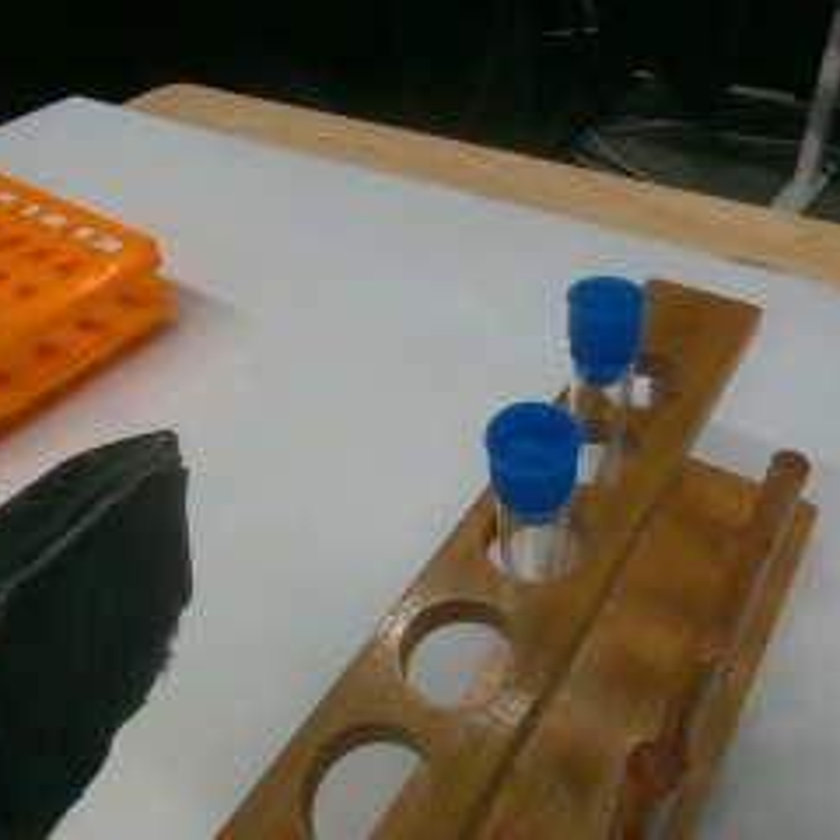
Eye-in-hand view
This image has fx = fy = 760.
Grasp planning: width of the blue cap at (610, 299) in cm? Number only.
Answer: 1.4
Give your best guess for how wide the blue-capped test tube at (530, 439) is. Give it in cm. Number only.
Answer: 1.3
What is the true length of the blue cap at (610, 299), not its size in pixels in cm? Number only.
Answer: 2.2
